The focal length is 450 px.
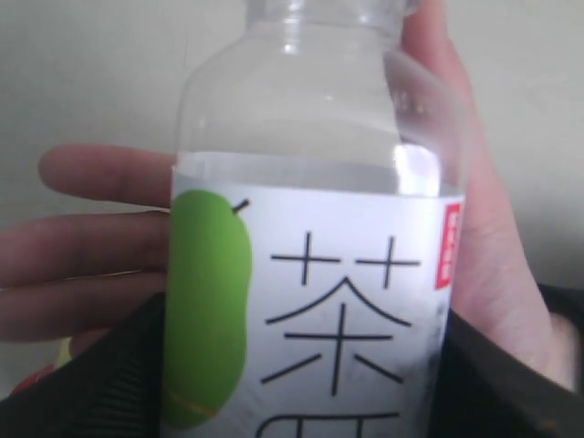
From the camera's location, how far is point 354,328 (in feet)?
0.250

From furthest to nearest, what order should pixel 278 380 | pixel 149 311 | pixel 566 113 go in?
pixel 566 113 → pixel 149 311 → pixel 278 380

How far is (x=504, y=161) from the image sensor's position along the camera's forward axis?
259 millimetres

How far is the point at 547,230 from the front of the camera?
0.850 ft

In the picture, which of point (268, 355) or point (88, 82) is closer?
point (268, 355)

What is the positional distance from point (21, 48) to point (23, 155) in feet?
0.204

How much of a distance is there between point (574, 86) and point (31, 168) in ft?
1.035

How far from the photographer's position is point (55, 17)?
0.263m

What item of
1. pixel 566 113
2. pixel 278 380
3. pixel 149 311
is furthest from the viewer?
pixel 566 113

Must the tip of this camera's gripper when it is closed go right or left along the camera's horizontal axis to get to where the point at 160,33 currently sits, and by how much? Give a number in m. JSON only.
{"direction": "left", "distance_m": 0.075}

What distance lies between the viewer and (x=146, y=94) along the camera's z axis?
0.263 meters

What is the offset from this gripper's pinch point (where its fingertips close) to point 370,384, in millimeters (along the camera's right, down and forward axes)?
(14, -1, -44)

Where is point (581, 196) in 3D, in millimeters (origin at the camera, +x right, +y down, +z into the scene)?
(166, -2, 259)

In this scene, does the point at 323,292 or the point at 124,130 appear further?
the point at 124,130

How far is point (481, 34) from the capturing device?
259 millimetres

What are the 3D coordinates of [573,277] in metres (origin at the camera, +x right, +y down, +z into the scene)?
(0.162, 0.044, 0.259)

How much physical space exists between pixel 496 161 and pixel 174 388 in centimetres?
23.2

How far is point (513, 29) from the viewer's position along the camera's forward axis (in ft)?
0.850

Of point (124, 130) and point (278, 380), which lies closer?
point (278, 380)

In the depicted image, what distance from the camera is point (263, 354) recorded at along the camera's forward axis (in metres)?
0.074

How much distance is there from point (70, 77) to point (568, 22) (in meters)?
0.288

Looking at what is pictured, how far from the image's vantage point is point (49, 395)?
0.227 ft

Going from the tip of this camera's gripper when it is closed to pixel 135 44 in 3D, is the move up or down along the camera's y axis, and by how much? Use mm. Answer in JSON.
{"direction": "up", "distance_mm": 123}

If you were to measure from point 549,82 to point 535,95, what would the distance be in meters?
0.011

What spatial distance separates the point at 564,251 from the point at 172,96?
0.242 meters

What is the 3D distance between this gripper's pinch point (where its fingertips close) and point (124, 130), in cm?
18.7

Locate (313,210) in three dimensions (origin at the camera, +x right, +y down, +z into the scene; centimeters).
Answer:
(0.4, 0.2, 7.4)
